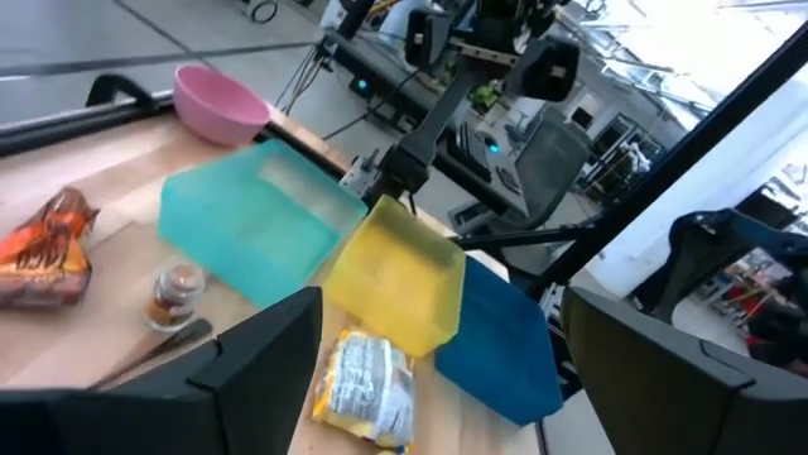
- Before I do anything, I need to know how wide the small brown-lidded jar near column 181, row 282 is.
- 36 millimeters
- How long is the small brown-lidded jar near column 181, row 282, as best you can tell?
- 71 millimeters
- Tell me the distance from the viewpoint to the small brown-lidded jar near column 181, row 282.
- 359 millimeters
